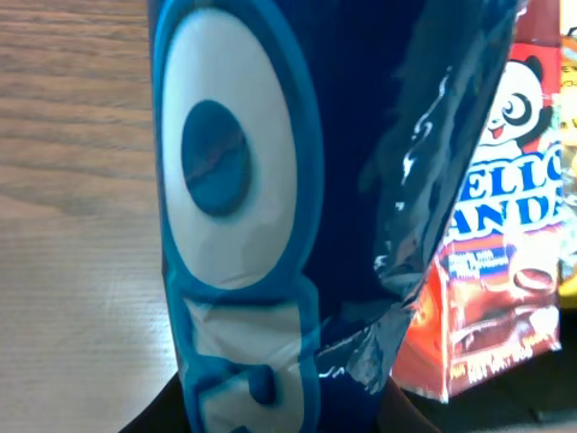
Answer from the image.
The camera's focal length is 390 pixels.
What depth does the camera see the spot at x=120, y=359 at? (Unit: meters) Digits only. 0.221
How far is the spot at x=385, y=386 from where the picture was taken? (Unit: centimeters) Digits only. 6.5
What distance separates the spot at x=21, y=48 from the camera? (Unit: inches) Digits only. 7.2
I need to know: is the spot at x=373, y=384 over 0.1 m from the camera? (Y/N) N.
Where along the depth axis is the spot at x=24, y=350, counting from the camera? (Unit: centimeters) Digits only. 21.6
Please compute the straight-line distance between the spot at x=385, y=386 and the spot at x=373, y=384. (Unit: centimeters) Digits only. 0.5
